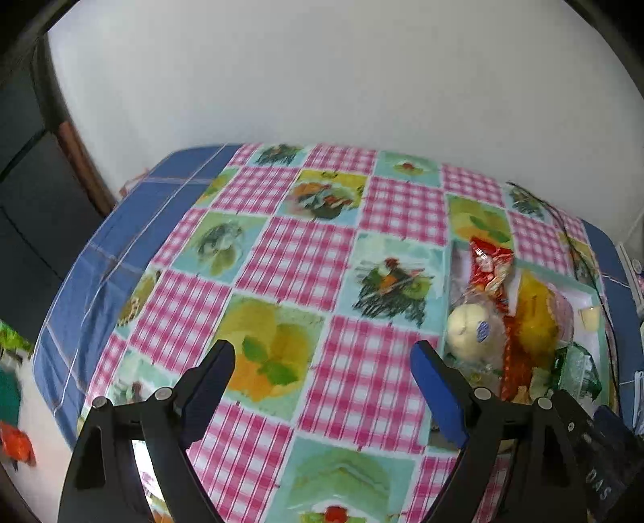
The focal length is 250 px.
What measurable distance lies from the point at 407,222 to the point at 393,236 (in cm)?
3.4

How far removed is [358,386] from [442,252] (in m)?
0.196

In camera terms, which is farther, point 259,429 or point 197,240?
point 197,240

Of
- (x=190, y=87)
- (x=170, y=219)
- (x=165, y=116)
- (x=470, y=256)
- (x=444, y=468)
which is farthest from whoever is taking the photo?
(x=165, y=116)

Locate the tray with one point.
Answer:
[578, 297]

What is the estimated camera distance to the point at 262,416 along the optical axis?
199 millimetres

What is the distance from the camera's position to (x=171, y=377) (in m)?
0.222

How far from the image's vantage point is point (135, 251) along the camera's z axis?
33.9 centimetres

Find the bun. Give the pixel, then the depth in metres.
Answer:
[471,328], 0.171 metres

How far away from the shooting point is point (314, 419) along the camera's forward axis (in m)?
0.197

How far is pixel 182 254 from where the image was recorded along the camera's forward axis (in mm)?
323

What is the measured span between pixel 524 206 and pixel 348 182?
333 millimetres

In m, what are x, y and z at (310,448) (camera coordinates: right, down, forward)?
(-0.009, 0.153, 0.181)

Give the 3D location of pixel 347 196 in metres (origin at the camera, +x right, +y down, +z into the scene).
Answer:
(0.039, -0.117, 0.352)

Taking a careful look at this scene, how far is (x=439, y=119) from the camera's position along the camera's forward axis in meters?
0.338

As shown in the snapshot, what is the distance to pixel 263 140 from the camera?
1.596 feet

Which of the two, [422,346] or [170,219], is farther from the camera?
[170,219]

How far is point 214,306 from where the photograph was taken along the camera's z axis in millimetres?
270

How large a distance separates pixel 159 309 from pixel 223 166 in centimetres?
32.3
